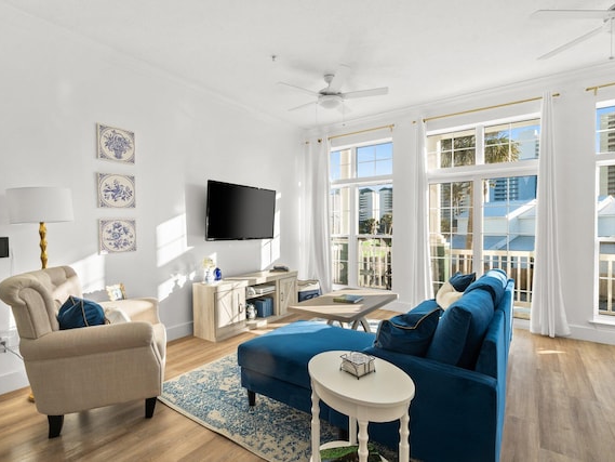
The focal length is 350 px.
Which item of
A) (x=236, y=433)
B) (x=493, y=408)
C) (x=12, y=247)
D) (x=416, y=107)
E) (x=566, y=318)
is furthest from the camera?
(x=416, y=107)

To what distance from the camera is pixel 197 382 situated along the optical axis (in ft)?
9.26

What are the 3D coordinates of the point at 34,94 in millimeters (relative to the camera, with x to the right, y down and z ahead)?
(-2239, -1115, 2828)

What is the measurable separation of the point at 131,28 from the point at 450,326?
3.37 meters

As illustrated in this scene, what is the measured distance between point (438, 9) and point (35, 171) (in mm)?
3498

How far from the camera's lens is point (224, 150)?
453 centimetres

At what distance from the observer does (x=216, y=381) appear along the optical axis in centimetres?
284

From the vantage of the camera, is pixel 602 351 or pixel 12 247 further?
pixel 602 351

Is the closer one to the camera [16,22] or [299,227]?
[16,22]

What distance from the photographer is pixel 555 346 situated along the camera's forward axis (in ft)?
12.0

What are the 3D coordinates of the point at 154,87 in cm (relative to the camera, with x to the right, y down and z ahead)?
(-164, -153, 369)

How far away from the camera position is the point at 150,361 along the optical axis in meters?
2.21

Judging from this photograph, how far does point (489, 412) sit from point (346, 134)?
185 inches

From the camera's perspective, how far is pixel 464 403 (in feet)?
5.21

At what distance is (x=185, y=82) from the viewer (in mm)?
3974

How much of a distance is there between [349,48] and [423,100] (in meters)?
1.83

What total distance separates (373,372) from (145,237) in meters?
2.96

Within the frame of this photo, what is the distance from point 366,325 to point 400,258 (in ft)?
6.29

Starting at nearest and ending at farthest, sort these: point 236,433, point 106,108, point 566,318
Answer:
point 236,433 → point 106,108 → point 566,318

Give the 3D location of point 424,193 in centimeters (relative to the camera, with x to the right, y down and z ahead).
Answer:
(161, -52, 478)

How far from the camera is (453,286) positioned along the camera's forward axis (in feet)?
11.0

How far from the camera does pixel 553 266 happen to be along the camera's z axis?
3.91 m

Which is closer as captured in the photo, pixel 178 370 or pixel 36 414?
pixel 36 414
